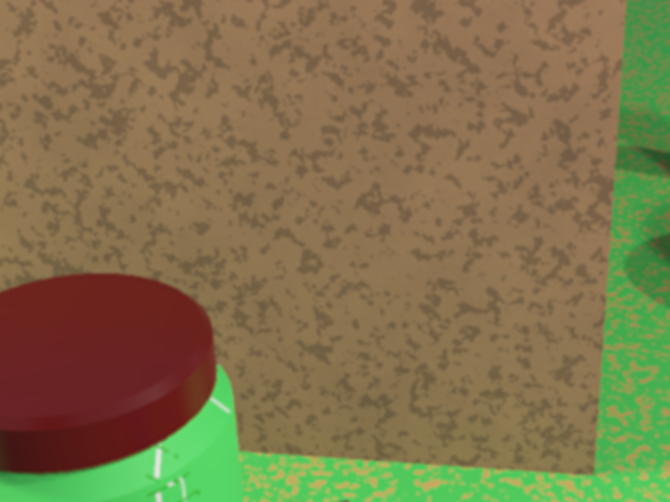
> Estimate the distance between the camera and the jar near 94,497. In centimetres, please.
26.3
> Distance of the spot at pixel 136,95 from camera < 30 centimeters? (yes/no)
No.
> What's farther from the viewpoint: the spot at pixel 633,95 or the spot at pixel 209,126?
spot at pixel 633,95
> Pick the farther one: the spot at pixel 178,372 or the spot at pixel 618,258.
spot at pixel 618,258
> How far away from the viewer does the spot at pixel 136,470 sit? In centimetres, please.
26.8
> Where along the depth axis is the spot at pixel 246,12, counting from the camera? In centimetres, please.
37.8
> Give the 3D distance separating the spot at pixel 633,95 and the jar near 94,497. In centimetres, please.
56.9
